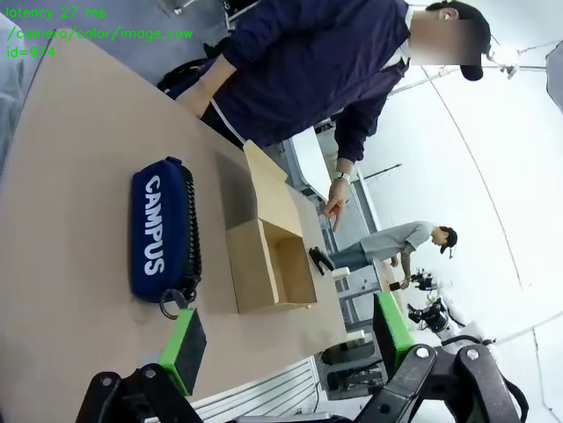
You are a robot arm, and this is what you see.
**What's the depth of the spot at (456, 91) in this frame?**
439 cm.

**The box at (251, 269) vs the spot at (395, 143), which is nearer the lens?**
The box at (251, 269).

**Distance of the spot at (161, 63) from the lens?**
204 cm.

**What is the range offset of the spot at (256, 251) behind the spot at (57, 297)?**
34 cm.

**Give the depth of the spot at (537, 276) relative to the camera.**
312 cm.

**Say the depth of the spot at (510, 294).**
326 cm.

